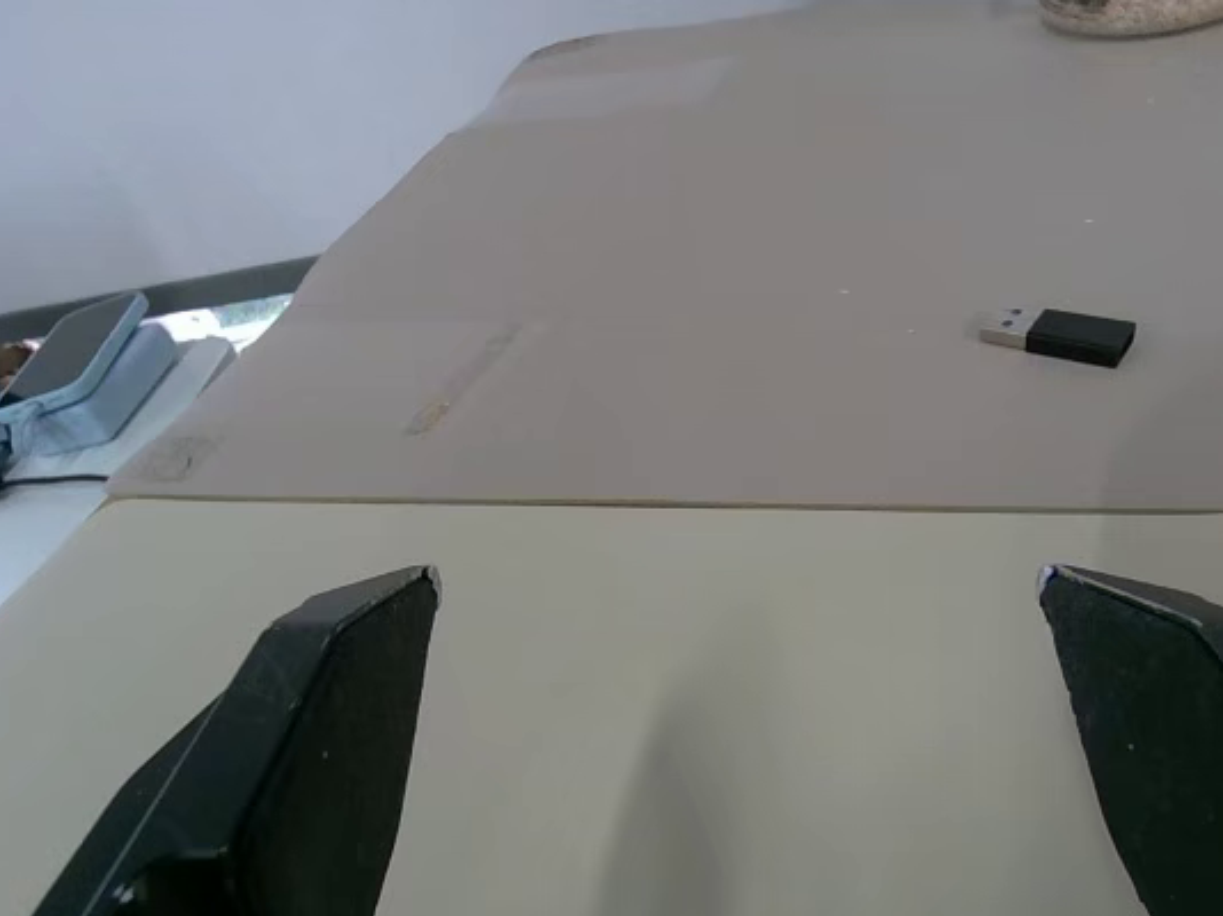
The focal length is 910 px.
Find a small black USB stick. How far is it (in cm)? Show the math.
Location: (1059, 333)
Edge pixels: (978, 321), (1130, 346)
Apparent span = √((1130 - 978)² + (346 - 321)²) = 154 px
Actual span ≈ 3.9 cm
Depth = focal length × actual span / apparent span = 910 × 3.9 / 154 = 23.0 cm
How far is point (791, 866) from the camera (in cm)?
14.1
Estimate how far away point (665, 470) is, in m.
0.232
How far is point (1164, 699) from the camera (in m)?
0.079
